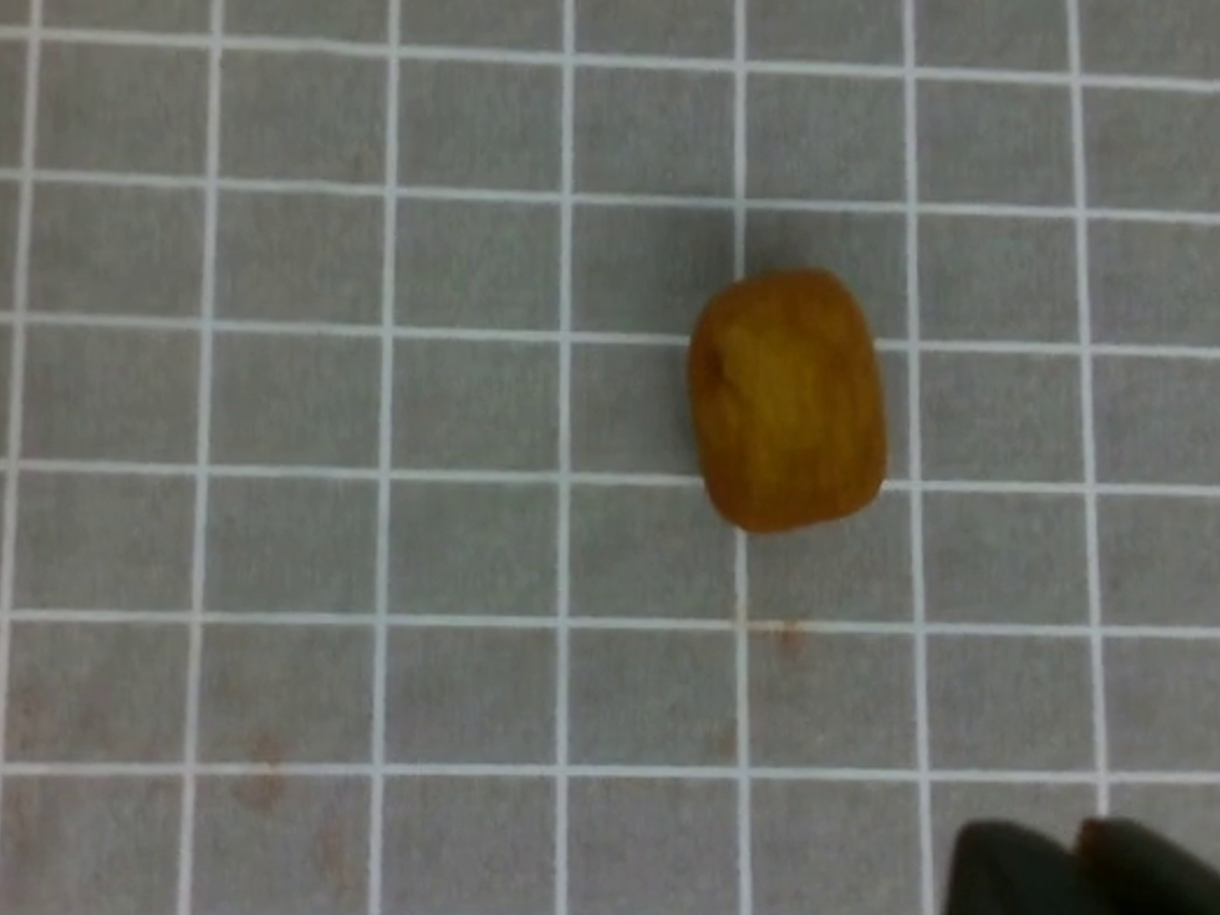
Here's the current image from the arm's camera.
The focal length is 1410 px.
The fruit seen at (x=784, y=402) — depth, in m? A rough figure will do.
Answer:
0.36 m
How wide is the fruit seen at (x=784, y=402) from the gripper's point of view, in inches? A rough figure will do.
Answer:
2 in
